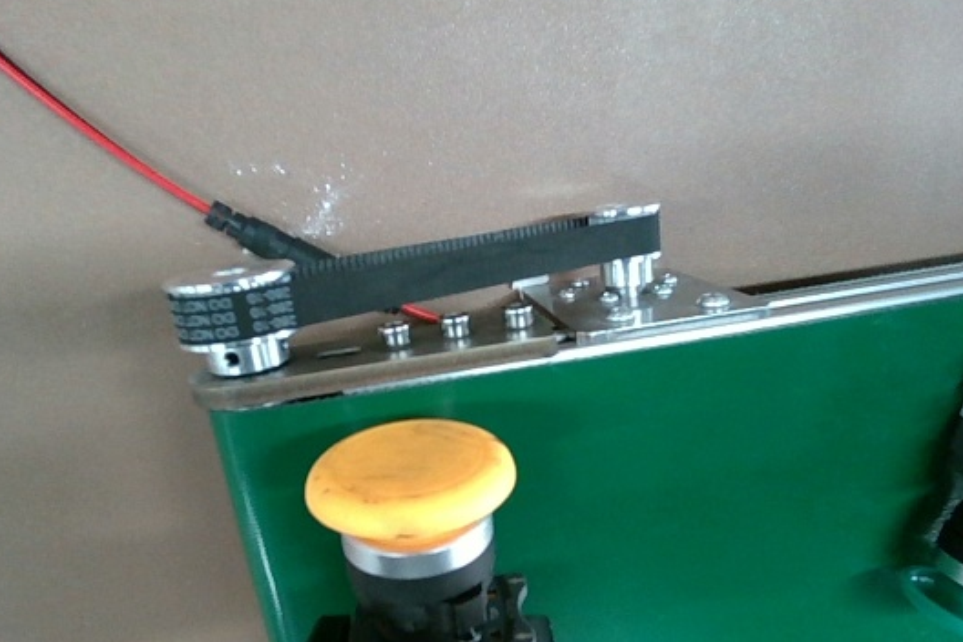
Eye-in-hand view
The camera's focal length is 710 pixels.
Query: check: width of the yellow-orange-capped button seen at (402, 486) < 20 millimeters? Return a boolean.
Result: False
